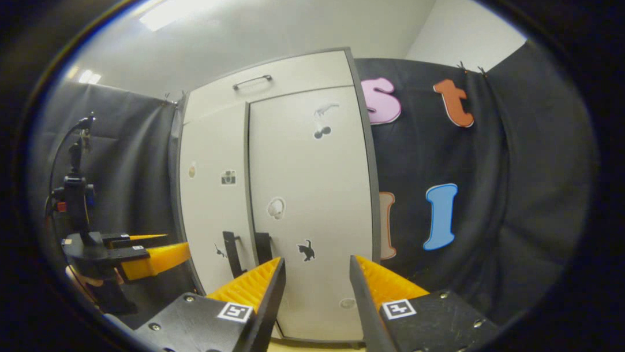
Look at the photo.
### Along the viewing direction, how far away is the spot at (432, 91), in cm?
Depth: 59.0 cm.

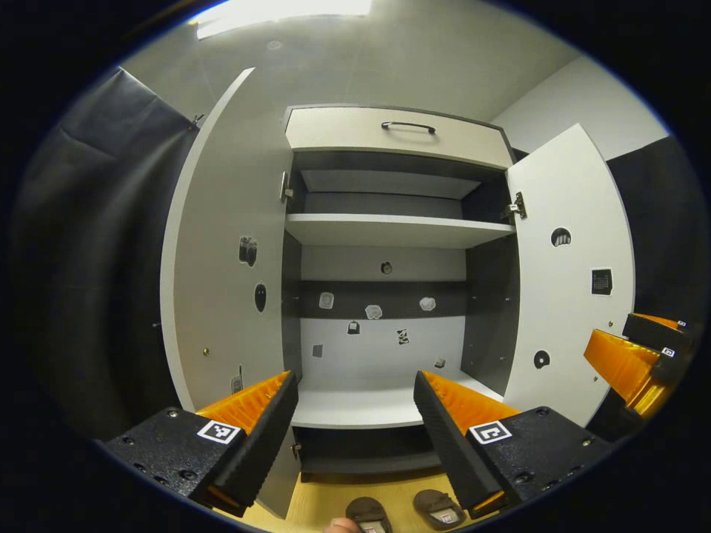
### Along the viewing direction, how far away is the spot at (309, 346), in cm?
Depth: 62.7 cm.

